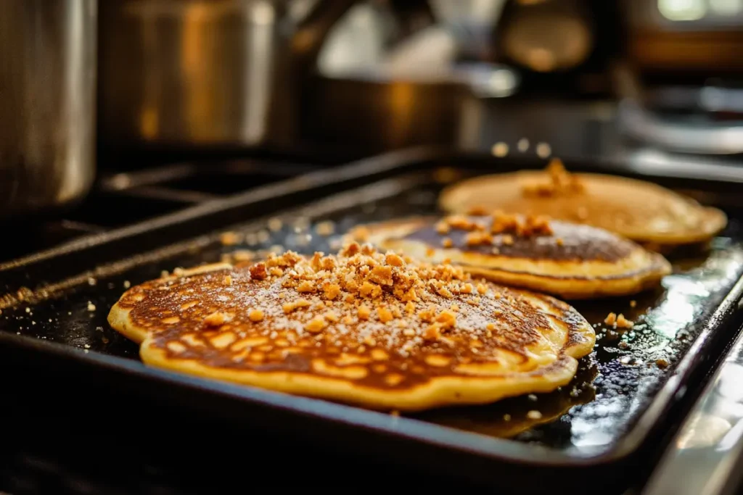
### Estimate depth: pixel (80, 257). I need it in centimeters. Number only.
37.0

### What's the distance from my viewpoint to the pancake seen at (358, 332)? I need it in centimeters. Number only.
30.2

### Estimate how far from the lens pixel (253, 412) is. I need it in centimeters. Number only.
25.3

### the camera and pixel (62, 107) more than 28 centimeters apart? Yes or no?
yes

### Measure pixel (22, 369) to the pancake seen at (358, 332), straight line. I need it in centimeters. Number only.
8.2

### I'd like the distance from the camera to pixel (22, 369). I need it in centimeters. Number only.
27.8

